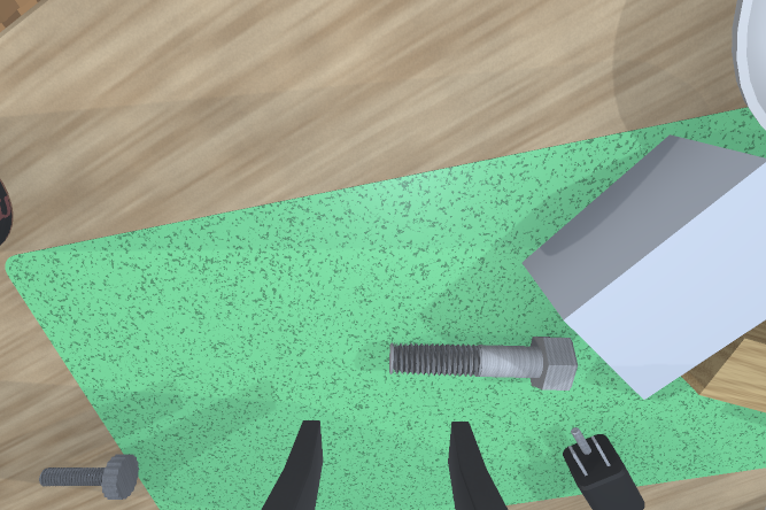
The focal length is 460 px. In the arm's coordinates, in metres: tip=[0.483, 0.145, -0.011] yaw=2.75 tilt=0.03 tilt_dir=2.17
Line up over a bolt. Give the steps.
Bolt: pixel (533, 361)
Going straight down, the gripper lands at: (382, 313)
Error right in the picture ≈ 0.071 m
Error up in the picture ≈ -0.015 m
Picture right, in the arm's axes = (cos(yaw), sin(yaw)) = (cos(2.75), sin(2.75)) = (-0.924, 0.382)
Picture up, in the arm's axes = (-sin(yaw), cos(yaw)) = (-0.382, -0.924)
Move = error right * picture right + error up * picture up = 0.071 * (-0.924, 0.382) + (-0.015) * (-0.382, -0.924) = (-0.060, 0.041) m
New position = tip + move = (0.483, 0.145) + (-0.060, 0.041) = (0.423, 0.186) m
Length of the move = sqrt((-0.060)^2 + 0.041^2) = 0.073 m
Lined up already (within 0.02 m)? 0.073 >= 0.02, so no
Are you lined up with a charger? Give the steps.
Charger: pixel (602, 478)
Going straight down, the gripper lands at: (382, 313)
Error right in the picture ≈ 0.116 m
Error up in the picture ≈ -0.084 m
Picture right, in the arm's axes = (cos(yaw), sin(yaw)) = (cos(2.75), sin(2.75)) = (-0.924, 0.382)
Picture up, in the arm's axes = (-sin(yaw), cos(yaw)) = (-0.382, -0.924)
Move = error right * picture right + error up * picture up = 0.116 * (-0.924, 0.382) + (-0.084) * (-0.382, -0.924) = (-0.075, 0.122) m
New position = tip + move = (0.483, 0.145) + (-0.075, 0.122) = (0.408, 0.267) m
Length of the move = sqrt((-0.075)^2 + 0.122^2) = 0.143 m
Lined up (within 0.02 m)? 0.143 >= 0.02, so no
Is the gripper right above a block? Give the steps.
Block: pixel (674, 260)
Going straight down, the gripper lands at: (382, 313)
Error right in the picture ≈ 0.098 m
Error up in the picture ≈ 0.050 m
Picture right, in the arm's axes = (cos(yaw), sin(yaw)) = (cos(2.75), sin(2.75)) = (-0.924, 0.382)
Picture up, in the arm's axes = (-sin(yaw), cos(yaw)) = (-0.382, -0.924)
Move = error right * picture right + error up * picture up = 0.098 * (-0.924, 0.382) + 0.050 * (-0.382, -0.924) = (-0.110, -0.009) m
New position = tip + move = (0.483, 0.145) + (-0.110, -0.009) = (0.373, 0.136) m
Length of the move = sqrt((-0.110)^2 + (-0.009)^2) = 0.110 m
Lined up (within 0.02 m)? 0.110 >= 0.02, so no
